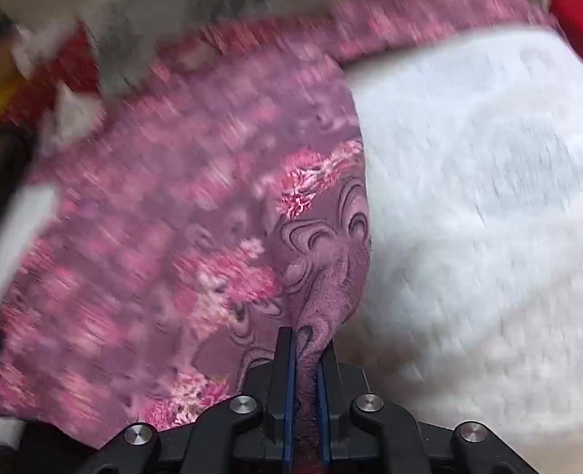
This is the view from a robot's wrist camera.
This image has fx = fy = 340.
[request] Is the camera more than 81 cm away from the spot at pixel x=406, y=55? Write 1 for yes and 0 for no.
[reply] 0
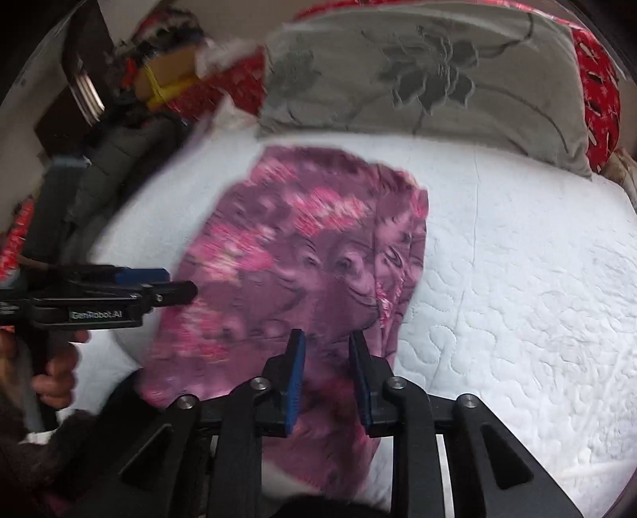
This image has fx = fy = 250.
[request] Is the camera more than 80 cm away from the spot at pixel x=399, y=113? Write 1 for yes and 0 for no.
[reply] 0
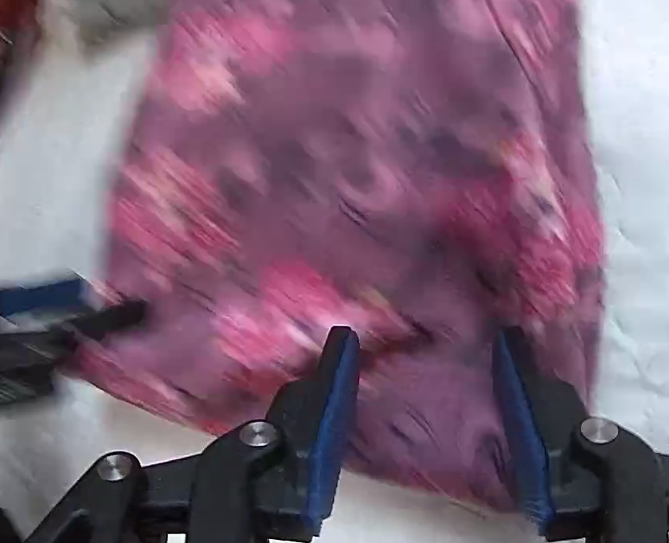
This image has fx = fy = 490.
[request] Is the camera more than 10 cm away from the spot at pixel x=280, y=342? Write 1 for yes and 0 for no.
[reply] 1
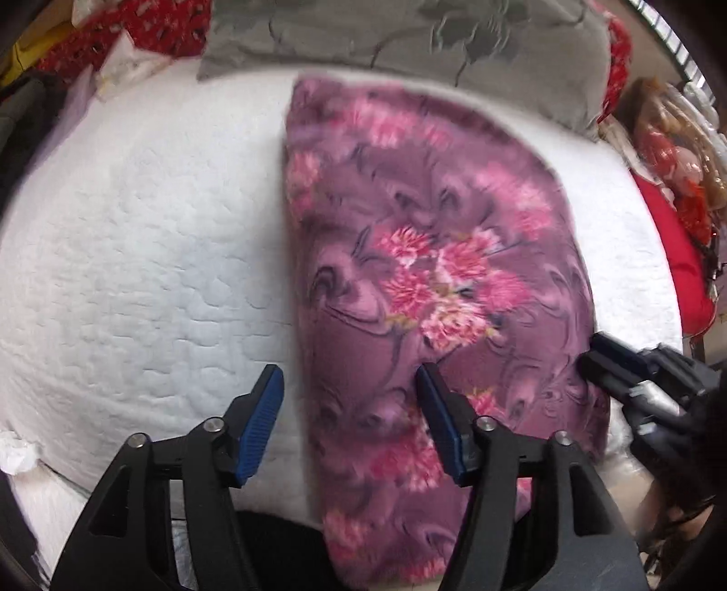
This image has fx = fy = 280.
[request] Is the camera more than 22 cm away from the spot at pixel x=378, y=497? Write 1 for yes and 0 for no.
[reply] 0
